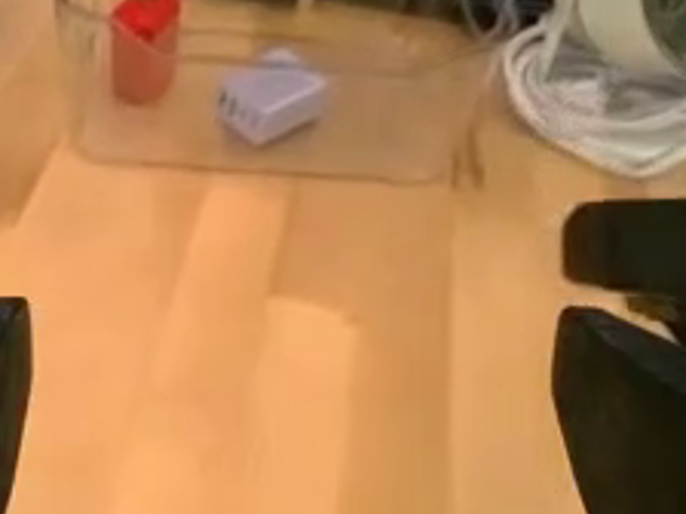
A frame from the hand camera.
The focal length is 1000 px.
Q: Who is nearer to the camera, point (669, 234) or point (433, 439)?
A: point (669, 234)
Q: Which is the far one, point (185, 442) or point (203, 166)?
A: point (203, 166)
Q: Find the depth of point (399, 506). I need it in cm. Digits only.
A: 44.6
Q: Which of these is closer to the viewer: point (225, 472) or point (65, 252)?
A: point (225, 472)
